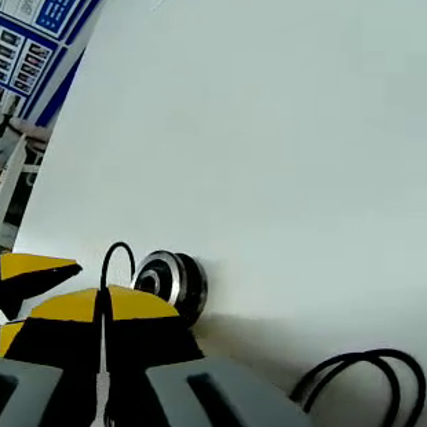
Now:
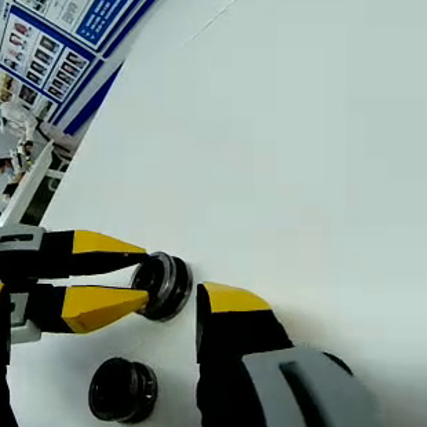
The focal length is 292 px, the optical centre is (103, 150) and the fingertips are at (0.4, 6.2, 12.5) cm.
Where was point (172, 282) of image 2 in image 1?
[184, 283]
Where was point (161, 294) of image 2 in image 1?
[174, 298]
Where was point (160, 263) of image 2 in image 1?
[163, 264]
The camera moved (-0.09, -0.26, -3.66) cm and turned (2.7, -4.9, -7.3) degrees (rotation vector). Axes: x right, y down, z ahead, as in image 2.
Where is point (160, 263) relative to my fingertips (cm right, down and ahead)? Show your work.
Same point in image 1: (163, 264)
Lens distortion: large, but it mostly cancels out here
With the camera's turn undone = (163, 264) rotated by (-2.7, 4.9, 7.3) degrees = (174, 291)
Disparity in y = 291 - 263 = 28 px
Pixels from centre = 291 - 150 = 141 px
Depth = (focal length × move down - pixels from centre × move ahead) / disparity = (292 × (-0.26) - 141 × (-3.66)) / 28 = (-75.92 - (-516.06)) / 28 = 440.14 / 28 = 15.7 cm
Right of the camera ≈ 3.3 cm
Down from the camera ≈ 6.5 cm
From the fingertips = (right, down, depth) - fingertips = (3.3, 6.5, 15.7) - (0.4, 6.2, 12.5) = (2.9, 0.3, 3.2) cm
Is that point where the fingertips would close? no
